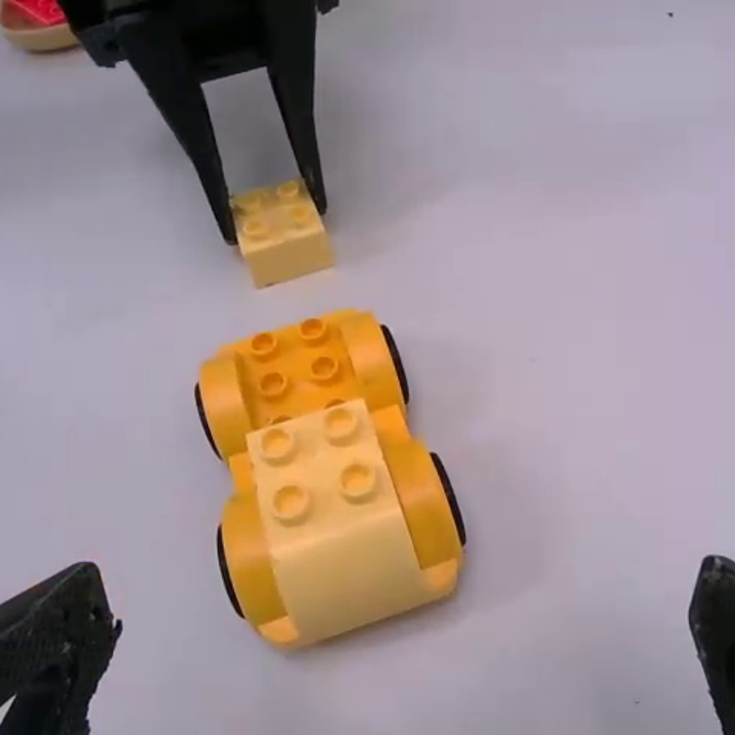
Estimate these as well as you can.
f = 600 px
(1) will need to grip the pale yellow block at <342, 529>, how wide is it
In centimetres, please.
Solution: 3.0 cm.
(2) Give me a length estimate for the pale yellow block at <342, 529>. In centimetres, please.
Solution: 5.2 cm.
